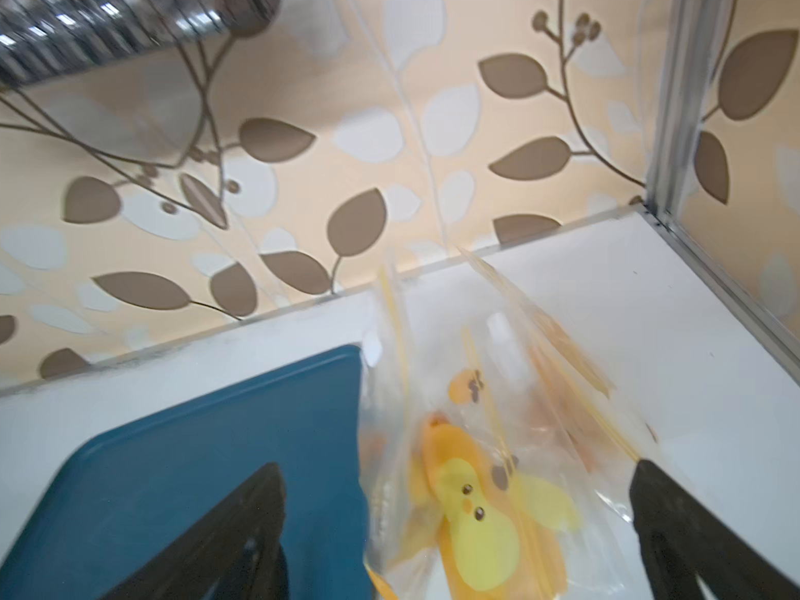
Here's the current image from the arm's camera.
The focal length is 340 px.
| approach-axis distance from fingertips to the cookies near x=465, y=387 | 21 centimetres. |
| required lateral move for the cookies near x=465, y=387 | Right. |
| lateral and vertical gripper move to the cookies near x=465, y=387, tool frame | Right: 1 centimetre / down: 16 centimetres. |
